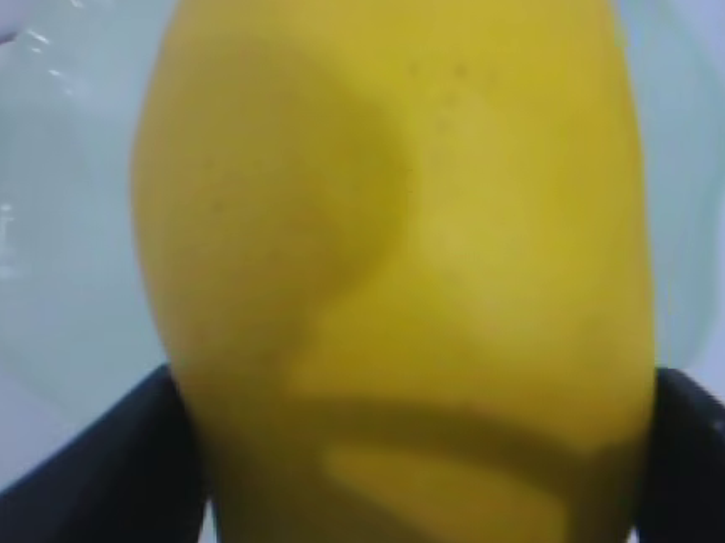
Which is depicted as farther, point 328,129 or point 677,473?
point 677,473

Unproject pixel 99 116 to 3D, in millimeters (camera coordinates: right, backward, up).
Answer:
(-81, -256, 48)

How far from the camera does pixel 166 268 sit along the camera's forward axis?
0.299 feet

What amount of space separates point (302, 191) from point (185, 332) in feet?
0.074

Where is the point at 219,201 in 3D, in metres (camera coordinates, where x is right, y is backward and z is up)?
(-0.014, -0.084, 0.007)

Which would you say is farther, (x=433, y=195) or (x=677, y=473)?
(x=677, y=473)

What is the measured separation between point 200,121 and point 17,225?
0.182 m

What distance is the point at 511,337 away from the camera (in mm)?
78

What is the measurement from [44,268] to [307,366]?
186 millimetres

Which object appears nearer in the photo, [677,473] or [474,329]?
[474,329]

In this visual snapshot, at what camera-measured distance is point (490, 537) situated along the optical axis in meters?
0.086

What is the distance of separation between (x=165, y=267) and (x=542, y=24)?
0.047m

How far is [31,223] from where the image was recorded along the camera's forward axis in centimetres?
24.7

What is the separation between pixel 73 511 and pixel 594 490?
0.172 feet

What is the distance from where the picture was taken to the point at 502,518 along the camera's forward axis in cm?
8.5

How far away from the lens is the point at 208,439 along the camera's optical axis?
9.9cm

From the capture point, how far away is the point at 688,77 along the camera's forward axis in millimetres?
233

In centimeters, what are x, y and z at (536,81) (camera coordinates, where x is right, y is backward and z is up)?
(1.7, -7.7, 1.8)

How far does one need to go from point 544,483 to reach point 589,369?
13 millimetres

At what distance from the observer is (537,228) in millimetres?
77

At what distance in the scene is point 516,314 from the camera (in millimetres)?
77
